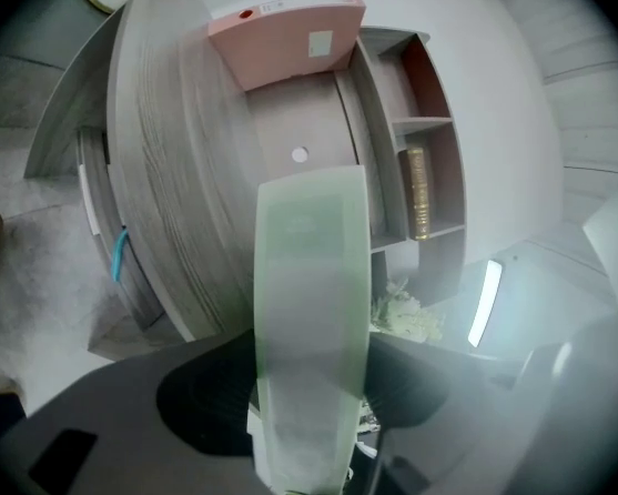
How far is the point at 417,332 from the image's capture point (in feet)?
1.101

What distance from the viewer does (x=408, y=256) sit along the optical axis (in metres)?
0.559

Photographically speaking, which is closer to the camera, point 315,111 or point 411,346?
point 411,346

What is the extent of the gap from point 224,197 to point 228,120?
0.171m

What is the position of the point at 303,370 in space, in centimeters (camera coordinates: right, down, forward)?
(-0.3, 7.0, 8.3)

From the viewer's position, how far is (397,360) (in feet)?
0.214

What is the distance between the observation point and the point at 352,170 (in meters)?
0.092

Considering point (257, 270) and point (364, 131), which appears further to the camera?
point (364, 131)

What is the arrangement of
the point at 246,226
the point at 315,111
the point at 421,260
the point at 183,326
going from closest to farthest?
the point at 183,326 < the point at 246,226 < the point at 315,111 < the point at 421,260

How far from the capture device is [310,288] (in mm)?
88

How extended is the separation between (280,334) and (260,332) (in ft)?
0.043

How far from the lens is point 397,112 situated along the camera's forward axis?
42.1cm

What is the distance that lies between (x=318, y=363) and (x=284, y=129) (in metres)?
0.560

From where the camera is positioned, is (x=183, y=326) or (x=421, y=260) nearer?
(x=183, y=326)

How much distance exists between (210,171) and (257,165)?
252 mm

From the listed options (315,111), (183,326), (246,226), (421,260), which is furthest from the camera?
(421,260)

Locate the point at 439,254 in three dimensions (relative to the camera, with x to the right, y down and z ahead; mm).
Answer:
(484, 24, 533)

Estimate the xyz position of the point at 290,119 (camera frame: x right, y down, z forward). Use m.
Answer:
(-0.054, -0.386, 0.433)

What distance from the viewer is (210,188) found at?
6.49 inches

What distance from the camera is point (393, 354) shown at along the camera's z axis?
2.74 inches

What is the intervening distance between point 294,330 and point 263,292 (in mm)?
28

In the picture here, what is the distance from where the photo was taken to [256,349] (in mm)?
91

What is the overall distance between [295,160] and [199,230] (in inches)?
16.62
